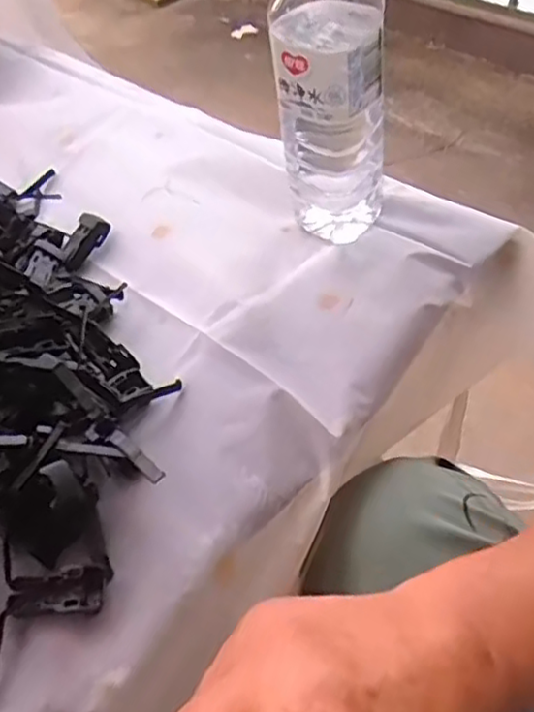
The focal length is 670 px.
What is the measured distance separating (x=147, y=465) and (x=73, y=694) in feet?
0.332

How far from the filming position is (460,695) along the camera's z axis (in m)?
0.229

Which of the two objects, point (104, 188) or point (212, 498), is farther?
point (104, 188)

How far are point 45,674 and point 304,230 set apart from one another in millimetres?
320

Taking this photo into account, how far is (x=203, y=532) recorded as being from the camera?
0.348 meters

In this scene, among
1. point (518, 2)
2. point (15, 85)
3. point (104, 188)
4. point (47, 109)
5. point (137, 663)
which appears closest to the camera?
point (137, 663)

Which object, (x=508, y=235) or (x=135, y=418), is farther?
(x=508, y=235)

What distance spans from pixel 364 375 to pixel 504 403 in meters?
0.602

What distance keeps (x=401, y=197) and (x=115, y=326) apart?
0.753 ft

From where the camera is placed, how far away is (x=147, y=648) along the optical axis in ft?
1.054

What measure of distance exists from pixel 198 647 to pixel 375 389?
164 millimetres

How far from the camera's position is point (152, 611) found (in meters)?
0.329

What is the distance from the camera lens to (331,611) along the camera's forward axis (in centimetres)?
24.8

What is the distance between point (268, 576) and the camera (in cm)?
35.1

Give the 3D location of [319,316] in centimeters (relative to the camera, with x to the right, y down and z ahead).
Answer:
(3.4, -2.6, 43.3)

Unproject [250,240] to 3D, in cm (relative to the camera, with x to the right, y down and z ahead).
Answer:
(-1.2, -8.4, 48.6)

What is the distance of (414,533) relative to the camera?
1.195 ft

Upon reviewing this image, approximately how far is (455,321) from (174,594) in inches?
9.59

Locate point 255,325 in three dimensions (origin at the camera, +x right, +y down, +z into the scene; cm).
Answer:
(-0.7, -2.0, 42.4)

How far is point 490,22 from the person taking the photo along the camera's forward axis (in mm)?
1756

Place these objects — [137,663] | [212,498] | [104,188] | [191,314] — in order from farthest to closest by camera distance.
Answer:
[104,188]
[191,314]
[212,498]
[137,663]

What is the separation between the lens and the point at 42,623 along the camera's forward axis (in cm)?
32.9

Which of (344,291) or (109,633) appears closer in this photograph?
(109,633)
